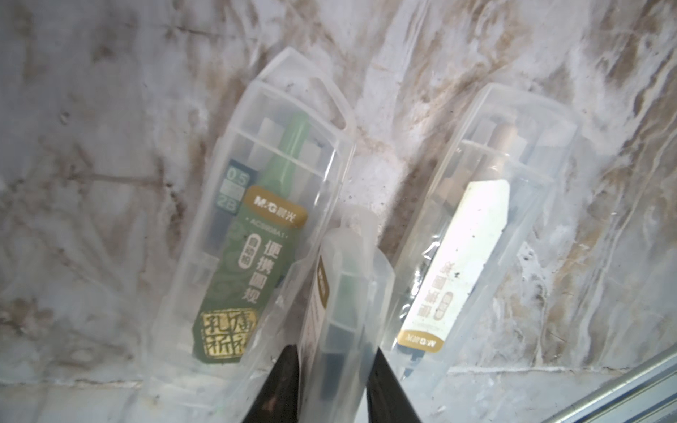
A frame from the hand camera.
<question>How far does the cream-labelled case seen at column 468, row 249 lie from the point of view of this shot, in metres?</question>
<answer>0.093 metres</answer>
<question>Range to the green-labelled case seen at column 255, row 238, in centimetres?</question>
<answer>9.4 centimetres</answer>
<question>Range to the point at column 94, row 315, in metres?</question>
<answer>0.102 metres</answer>
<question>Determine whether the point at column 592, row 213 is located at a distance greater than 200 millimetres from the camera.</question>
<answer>no</answer>
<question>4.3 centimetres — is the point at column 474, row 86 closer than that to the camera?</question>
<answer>no</answer>
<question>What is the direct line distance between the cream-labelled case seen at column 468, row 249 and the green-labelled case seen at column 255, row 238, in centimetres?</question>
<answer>8.2 centimetres</answer>
